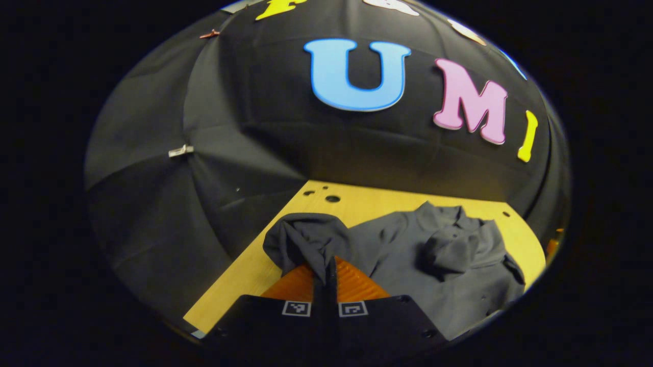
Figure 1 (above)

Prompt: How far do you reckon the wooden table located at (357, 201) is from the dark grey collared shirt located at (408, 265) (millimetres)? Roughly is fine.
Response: 335

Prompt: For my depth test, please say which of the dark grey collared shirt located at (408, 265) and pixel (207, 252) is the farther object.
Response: pixel (207, 252)

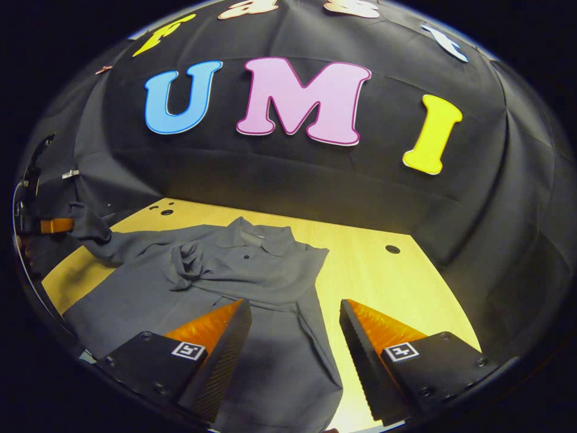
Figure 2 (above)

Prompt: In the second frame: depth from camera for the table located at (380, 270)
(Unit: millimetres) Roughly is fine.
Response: 442

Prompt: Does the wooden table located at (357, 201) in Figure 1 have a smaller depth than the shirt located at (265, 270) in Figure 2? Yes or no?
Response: No.

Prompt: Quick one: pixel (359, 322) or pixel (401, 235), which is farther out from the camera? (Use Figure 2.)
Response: pixel (401, 235)

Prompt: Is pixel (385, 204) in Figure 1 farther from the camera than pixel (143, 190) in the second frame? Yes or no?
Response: No.

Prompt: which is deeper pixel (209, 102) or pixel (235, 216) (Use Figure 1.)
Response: pixel (235, 216)

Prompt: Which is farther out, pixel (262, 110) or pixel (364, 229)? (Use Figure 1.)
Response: pixel (262, 110)

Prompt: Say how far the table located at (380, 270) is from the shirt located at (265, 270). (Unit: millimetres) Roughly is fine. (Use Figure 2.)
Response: 291

